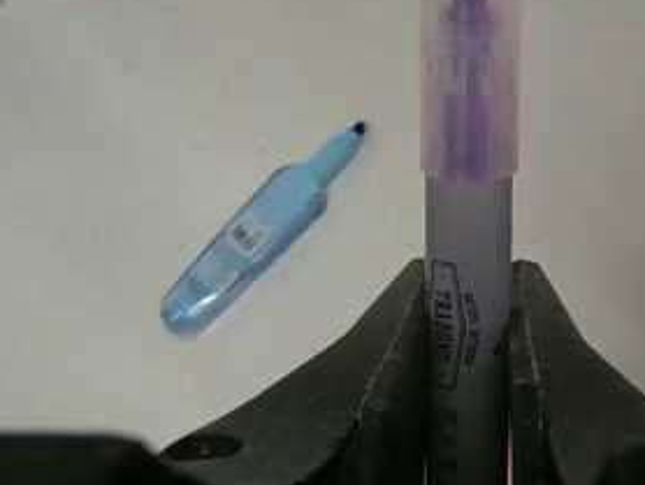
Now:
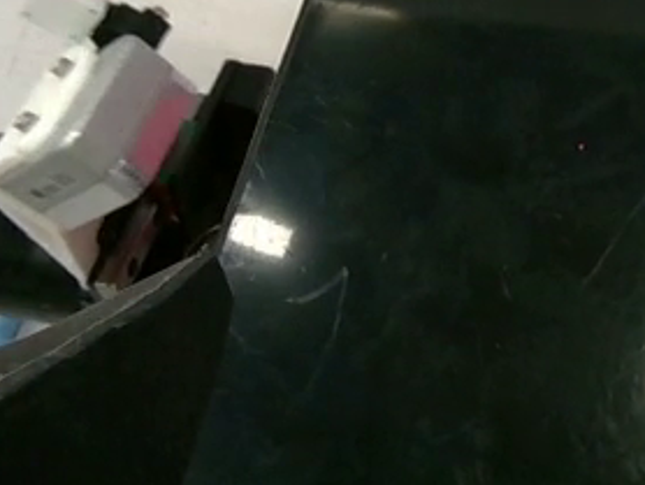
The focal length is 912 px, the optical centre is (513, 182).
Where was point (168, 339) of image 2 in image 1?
on the gripper
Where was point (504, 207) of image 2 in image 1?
out of view
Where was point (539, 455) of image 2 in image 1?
out of view
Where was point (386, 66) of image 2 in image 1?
out of view
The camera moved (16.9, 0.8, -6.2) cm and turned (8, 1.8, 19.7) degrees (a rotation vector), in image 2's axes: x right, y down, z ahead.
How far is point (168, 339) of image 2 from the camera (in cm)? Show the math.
Match in image 1: it moves with the camera, so can't triangulate
Depth by eye ≈ 12.7 cm
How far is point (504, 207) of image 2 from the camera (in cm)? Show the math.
Match in image 1: out of view, so can't triangulate
Depth by eye ≈ 18.2 cm
